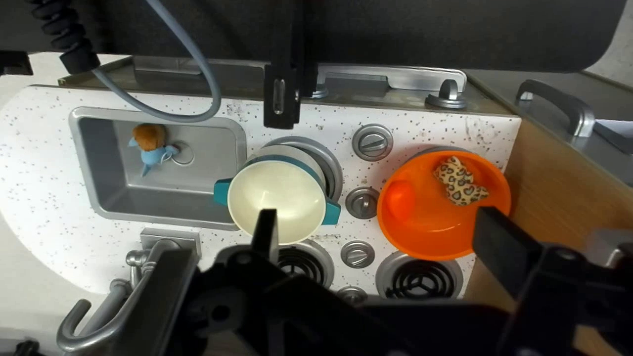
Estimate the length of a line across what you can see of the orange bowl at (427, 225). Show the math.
True size ≈ 16.0 cm
Edge pixels: (398, 249), (483, 158)
Size in pixels = √((483 − 398)² + (249 − 158)²) = 125 px
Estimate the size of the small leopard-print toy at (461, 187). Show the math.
True size ≈ 6.2 cm
Edge pixels: (440, 164), (474, 201)
Size in pixels = √((474 − 440)² + (201 − 164)²) = 50 px
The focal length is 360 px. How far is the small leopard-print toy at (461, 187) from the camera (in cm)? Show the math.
Distance from the camera = focal length × true size ÷ size in pixels = 360 × 6.2 ÷ 50 = 44.6 cm
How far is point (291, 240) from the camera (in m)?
0.48
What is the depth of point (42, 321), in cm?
161.0
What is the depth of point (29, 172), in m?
0.57
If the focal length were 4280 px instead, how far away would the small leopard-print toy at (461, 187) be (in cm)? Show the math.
Distance from the camera = focal length × true size ÷ size in pixels = 4280 × 6.2 ÷ 50 = 530.7 cm
